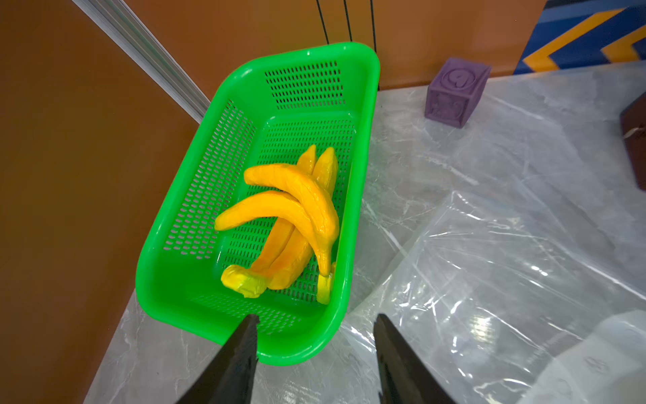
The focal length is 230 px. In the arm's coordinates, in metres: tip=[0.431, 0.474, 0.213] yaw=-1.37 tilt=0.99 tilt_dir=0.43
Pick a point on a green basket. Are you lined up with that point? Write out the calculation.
Green basket: pixel (365, 139)
Spot straight below the gripper: (374, 326)
Gap right in the image ≈ 0.021 m, ignoring height (the point only appears left of the landing spot because of the viewpoint)
Gap up in the image ≈ 0.168 m
Image right, in the arm's axes = (cos(yaw), sin(yaw)) = (cos(-1.37), sin(-1.37)) = (0.199, -0.980)
Image up, in the arm's axes = (-sin(yaw), cos(yaw)) = (0.980, 0.199)
Move = gap right · image right + gap up · image up = 0.021 · (0.199, -0.980) + 0.168 · (0.980, 0.199) = (0.169, 0.013) m
New position = tip + move = (0.431, 0.474) + (0.169, 0.013) = (0.600, 0.487) m
Length of the move = √(0.169² + 0.013²) = 0.169 m
Lined up (within 0.02 m)? 0.169 ≥ 0.02, so no
